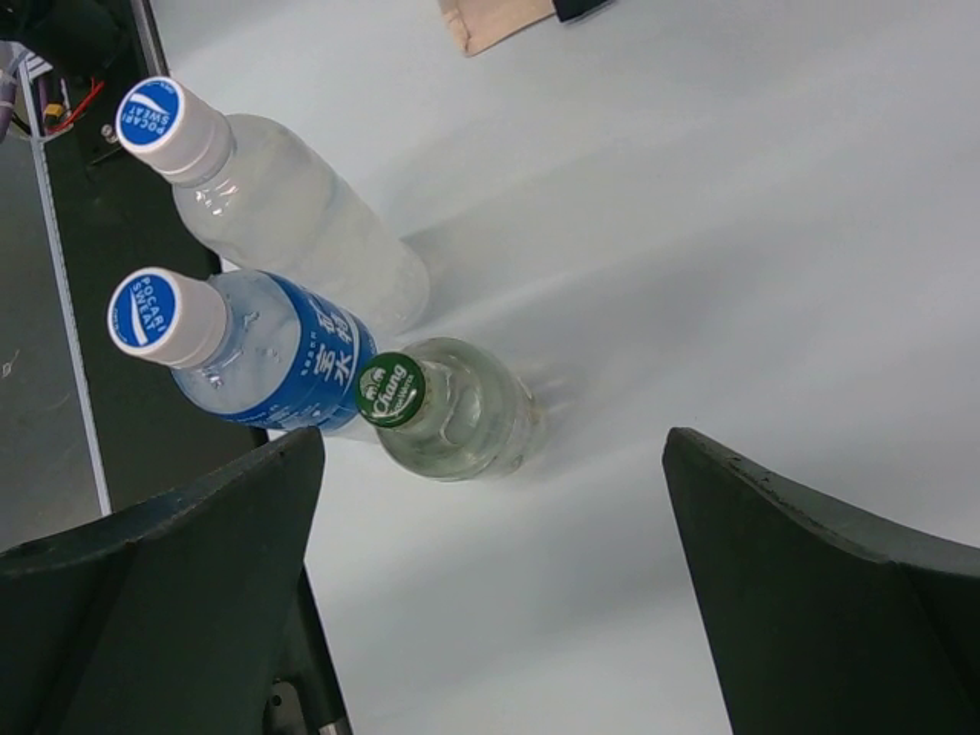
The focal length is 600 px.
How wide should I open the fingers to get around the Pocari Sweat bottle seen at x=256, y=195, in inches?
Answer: 2.3 in
